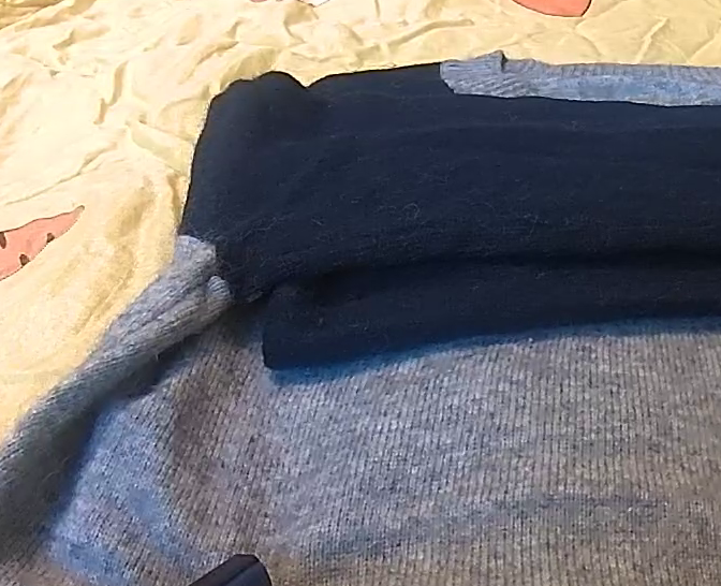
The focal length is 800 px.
Prompt: Which is farther away in this picture, the spot at (9, 397) or the spot at (530, 72)?
Response: the spot at (530, 72)

Prompt: Which is farther away in this picture, the spot at (344, 165) or the spot at (1, 230)?
Response: the spot at (1, 230)

Prompt: Which is farther away in this picture, the spot at (32, 538) or the spot at (719, 335)?
Response: the spot at (719, 335)

Prompt: Report the point-to-point distance between the spot at (719, 335) and the spot at (344, 165). Roughly is fine.
Response: 5 in

Prompt: Depth of the spot at (689, 378) from the viewer? Roughly is fine.
Response: 7 in

